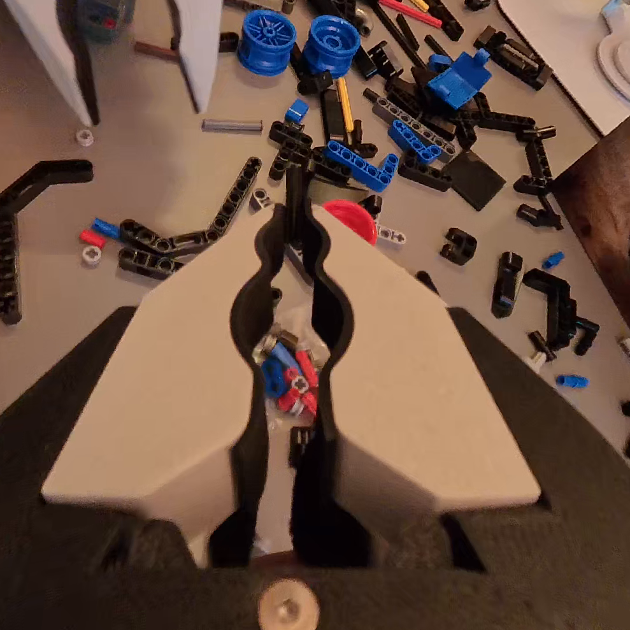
- I want to know how far the spot at pixel (386,466) is from the camera.
- 2.8 in
- Let me know the depth of the spot at pixel (4,46).
- 9.2 in
- How far is it from the spot at pixel (581,37) over to the spot at pixel (199,318)?
- 16.8 in
- How far from the camera would you say the spot at pixel (128,121) is?
- 9.5 in
- How far away does the spot at pixel (345,123) sit from the point where this was shot?
- 11.0 in
- Under 1.4 in from the camera, the spot at pixel (199,318)? Write 1 for yes and 0 for no.
- 0
